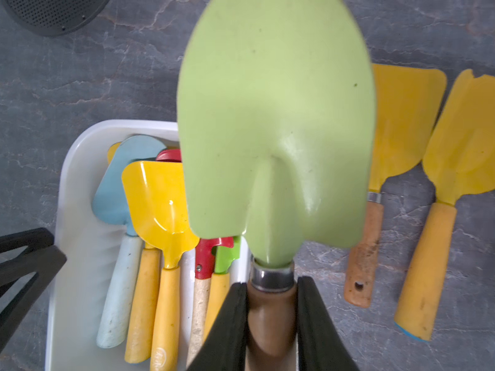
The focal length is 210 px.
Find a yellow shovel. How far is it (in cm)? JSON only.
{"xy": [152, 179], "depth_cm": 19.3}
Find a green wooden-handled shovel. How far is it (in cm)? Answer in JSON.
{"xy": [278, 102], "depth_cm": 7.4}
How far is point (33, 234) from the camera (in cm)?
17.0
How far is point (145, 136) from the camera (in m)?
0.183
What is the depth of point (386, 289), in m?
0.194
